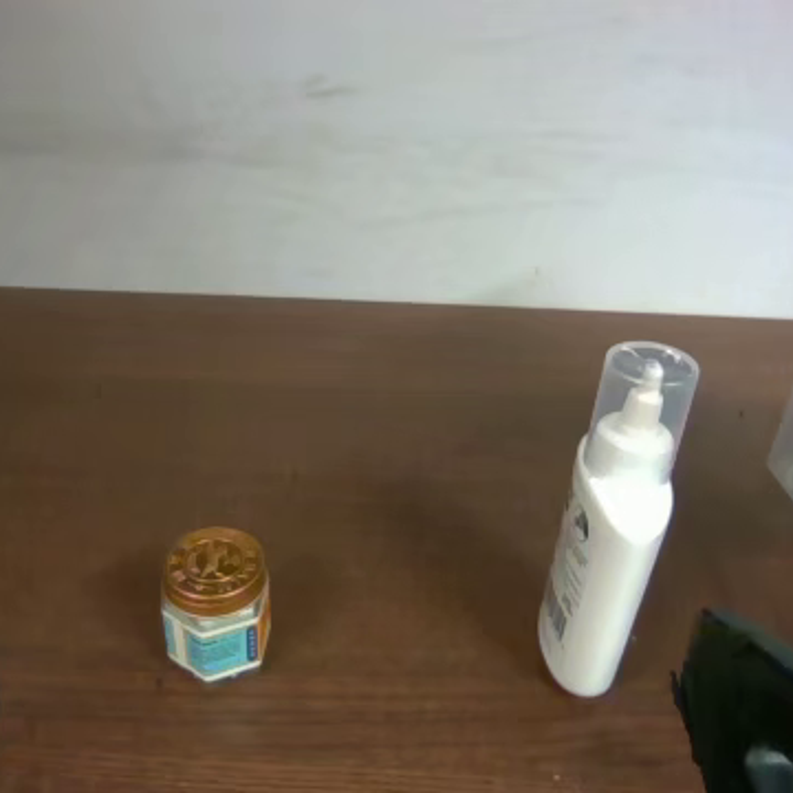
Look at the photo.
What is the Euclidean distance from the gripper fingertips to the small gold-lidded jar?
Around 18.3 cm, I'd say.
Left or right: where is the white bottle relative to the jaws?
My answer: right.
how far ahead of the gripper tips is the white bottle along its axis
About 13.0 cm.
